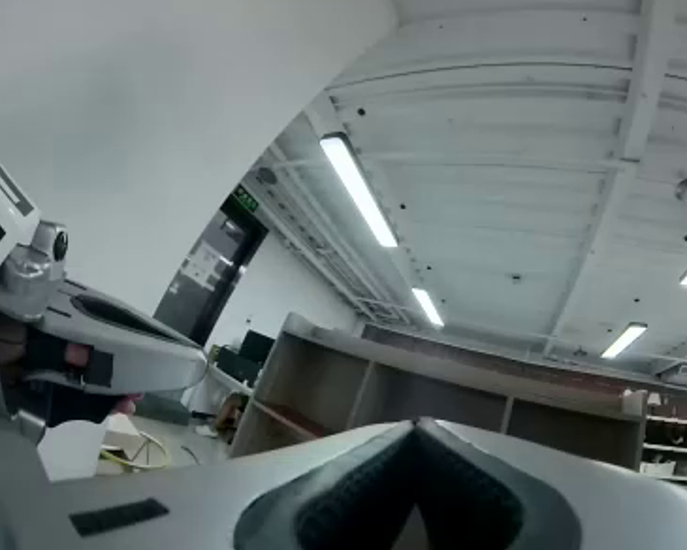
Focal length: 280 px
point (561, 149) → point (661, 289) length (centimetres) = 198
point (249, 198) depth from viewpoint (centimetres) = 302
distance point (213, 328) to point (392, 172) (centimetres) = 291
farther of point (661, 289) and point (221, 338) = point (221, 338)
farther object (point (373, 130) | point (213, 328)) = point (213, 328)
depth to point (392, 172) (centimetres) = 235
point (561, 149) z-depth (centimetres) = 138
